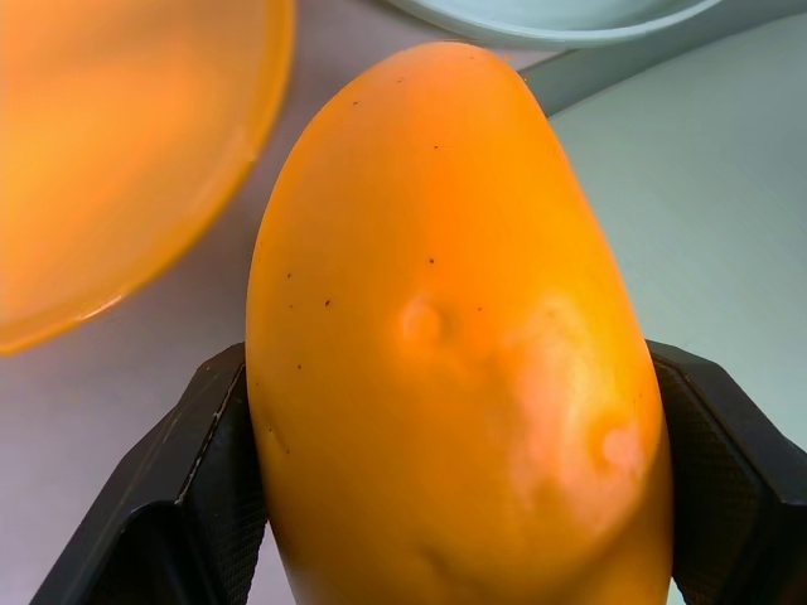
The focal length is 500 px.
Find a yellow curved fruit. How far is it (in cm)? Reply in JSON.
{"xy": [455, 400], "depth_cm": 5.8}
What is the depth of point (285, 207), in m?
0.07
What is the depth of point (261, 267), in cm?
7.1
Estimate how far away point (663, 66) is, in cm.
16.4
